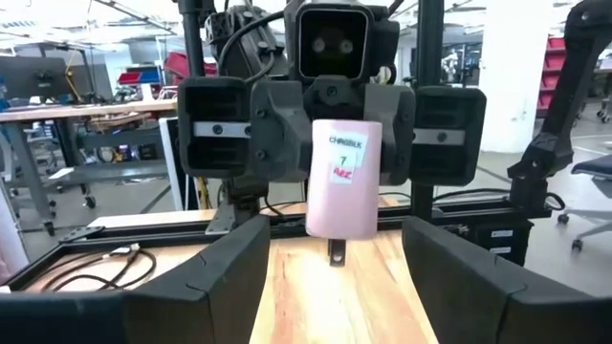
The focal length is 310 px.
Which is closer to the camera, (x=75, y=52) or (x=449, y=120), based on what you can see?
(x=449, y=120)

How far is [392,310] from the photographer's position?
1.386 feet

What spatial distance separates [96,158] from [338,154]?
14.271 feet

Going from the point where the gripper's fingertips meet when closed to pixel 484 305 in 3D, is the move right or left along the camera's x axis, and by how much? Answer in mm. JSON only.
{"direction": "right", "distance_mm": 27}

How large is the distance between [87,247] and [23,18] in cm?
451.9

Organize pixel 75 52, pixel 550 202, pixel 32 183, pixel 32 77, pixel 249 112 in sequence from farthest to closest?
1. pixel 75 52
2. pixel 32 77
3. pixel 32 183
4. pixel 550 202
5. pixel 249 112

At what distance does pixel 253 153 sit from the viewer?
7.16 inches

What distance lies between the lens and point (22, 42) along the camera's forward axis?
347.9cm

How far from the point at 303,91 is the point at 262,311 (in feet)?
1.14

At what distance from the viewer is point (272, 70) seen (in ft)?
1.25

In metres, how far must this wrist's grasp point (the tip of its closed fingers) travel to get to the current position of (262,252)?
0.03

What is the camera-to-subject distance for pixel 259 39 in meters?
0.40

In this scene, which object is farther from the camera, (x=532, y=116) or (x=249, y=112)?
(x=532, y=116)

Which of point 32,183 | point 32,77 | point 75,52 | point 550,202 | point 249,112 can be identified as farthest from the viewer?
point 75,52

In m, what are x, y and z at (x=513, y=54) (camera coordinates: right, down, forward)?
(2.337, -1.374, 3.507)

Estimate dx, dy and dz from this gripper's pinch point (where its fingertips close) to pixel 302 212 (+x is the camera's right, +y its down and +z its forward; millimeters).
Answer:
(-24, 69, 619)

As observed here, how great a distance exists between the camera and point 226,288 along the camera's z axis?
6.6 cm

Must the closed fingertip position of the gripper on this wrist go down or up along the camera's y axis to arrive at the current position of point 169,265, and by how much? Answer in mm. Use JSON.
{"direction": "down", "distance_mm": 145}

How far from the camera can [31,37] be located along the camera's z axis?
3.53m

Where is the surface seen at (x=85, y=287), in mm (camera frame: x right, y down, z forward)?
(-368, 185, 504)

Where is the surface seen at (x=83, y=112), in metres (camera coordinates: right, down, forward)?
(-1.805, -0.503, 2.458)

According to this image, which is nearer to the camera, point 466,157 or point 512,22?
point 466,157

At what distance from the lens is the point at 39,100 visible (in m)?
3.29

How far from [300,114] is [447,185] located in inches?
4.13

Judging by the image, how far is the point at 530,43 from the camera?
11.237 ft

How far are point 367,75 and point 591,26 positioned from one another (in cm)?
60.5

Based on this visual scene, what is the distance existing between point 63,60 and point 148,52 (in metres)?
0.96
